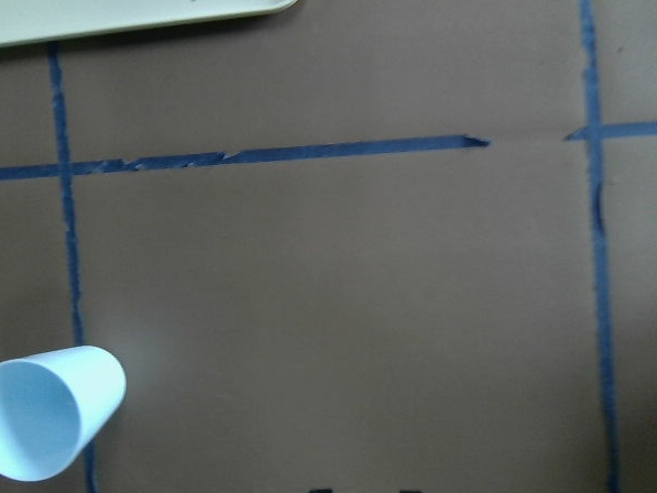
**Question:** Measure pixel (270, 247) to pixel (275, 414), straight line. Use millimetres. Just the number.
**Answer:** 127

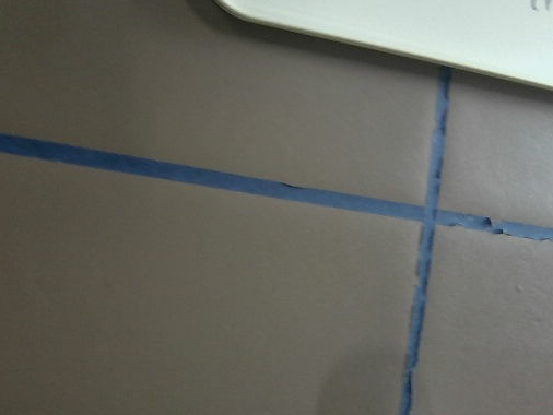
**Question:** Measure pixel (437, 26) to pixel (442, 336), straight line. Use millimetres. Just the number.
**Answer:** 207

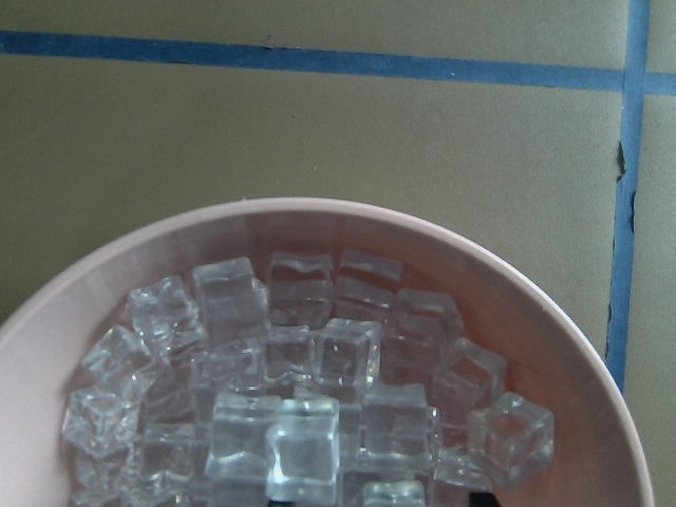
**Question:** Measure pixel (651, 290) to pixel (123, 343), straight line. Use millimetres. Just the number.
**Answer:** 236

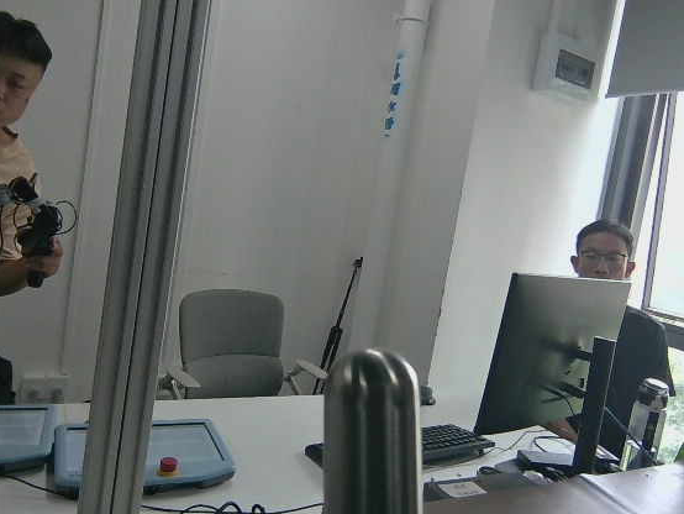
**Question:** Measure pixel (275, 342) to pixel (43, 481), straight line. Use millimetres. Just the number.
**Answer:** 1433

